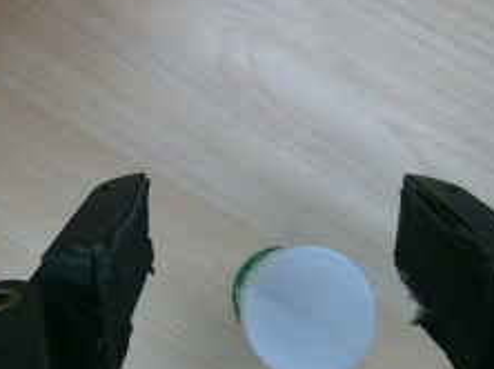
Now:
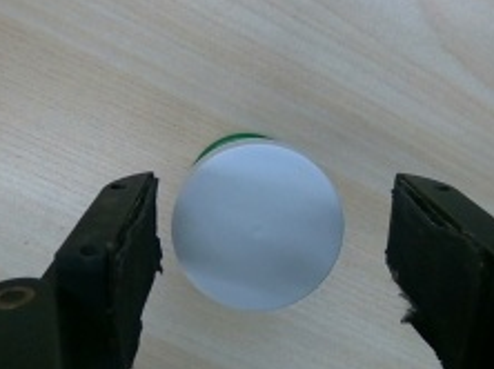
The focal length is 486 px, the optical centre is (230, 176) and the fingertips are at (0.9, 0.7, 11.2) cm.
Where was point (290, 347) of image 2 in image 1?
out of view
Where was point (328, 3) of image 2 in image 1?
[350, 153]
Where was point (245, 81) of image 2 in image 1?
[285, 205]
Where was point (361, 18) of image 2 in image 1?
[375, 166]
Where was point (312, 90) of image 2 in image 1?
[337, 216]
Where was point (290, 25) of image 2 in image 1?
[322, 167]
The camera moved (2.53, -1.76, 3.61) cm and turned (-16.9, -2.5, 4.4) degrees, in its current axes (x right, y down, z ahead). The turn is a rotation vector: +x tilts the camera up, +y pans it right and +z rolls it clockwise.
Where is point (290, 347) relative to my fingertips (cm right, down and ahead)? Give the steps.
In image 1: out of view, so can't triangulate
Depth by eye ≈ 17.4 cm
Right of the camera = (x − centre x) × depth / focal length = (290 − 230) × 17.4 / 486 = 2.1 cm
Down from the camera = (y − centre y) × depth / focal length = (347 − 176) × 17.4 / 486 = 6.1 cm
Offset = (right, down, depth) − fingertips = (2.1, 6.1, 17.4) − (0.9, 0.7, 11.2) = (1.2, 5.4, 6.2) cm
Between the fingers? no
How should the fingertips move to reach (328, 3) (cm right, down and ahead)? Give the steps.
In image 1: (350, 153)
Lens distortion: small
Without the rotation = (350, 153) rotated by (16.9, 2.5, -4.4) degrees = (373, -9)
Shift in x = 373 − 328 = 45 px
Pixels from centre = 373 − 230 = 143 px
Depth = (focal length × move right − pixels from centre × move ahead) / shift = (486 × 2.53 − 143 × 3.61) / 45 = (1229.58 − 516.23) / 45 = 713.35 / 45 = 15.9 cm
Right of the camera = (x − centre x) × depth / focal length = (328 − 230) × 15.9 / 486 = 3.2 cm
Down from the camera = (y − centre y) × depth / focal length = (3 − 176) × 15.9 / 486 = -5.7 cm
Offset = (right, down, depth) − fingertips = (3.2, -5.7, 15.9) − (0.9, 0.7, 11.2) = (2.3, -6.4, 4.7) cm
Between the fingers? no
